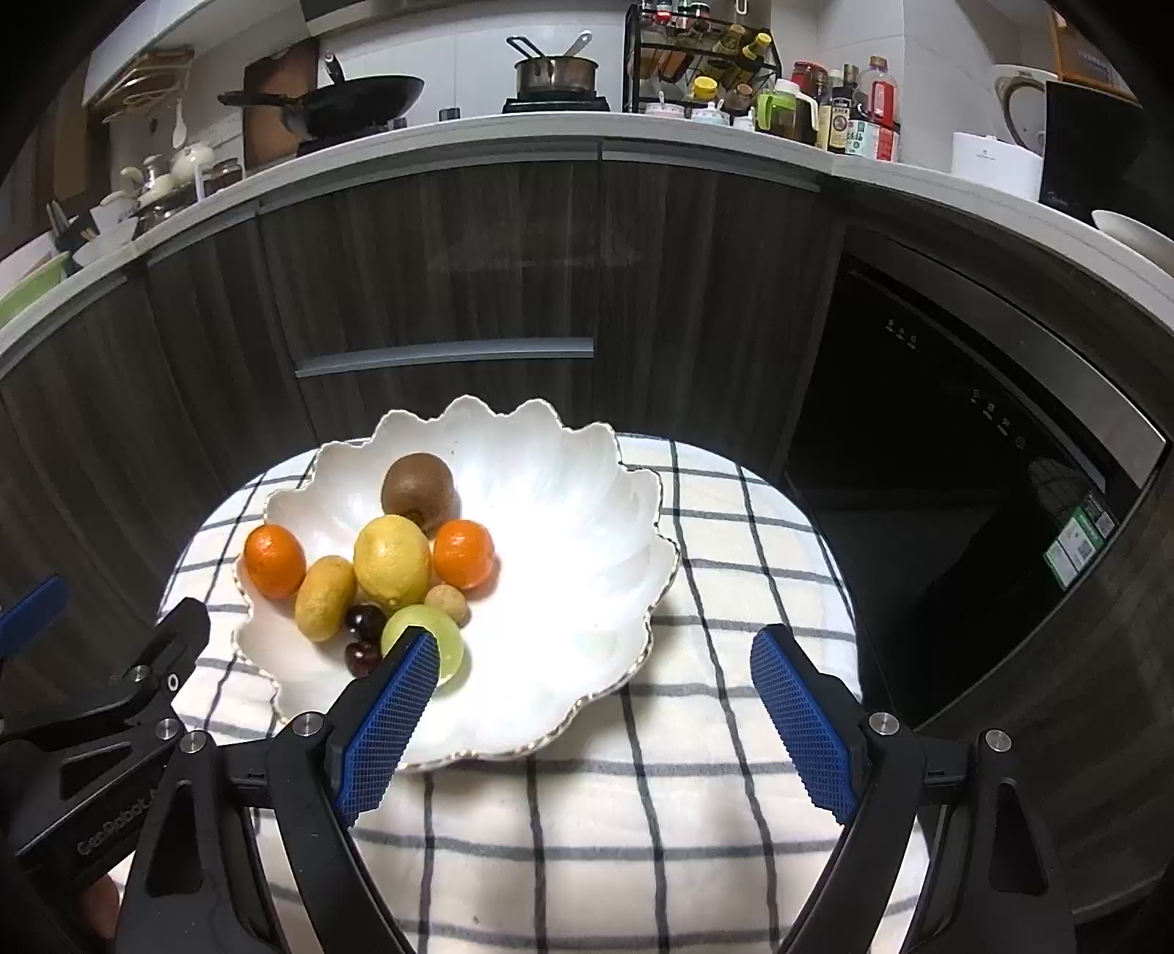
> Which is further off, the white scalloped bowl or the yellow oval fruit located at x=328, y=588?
white scalloped bowl
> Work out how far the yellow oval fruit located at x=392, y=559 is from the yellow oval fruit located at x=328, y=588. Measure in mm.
45
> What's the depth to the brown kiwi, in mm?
307
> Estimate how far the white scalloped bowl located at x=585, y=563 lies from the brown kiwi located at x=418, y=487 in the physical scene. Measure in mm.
131
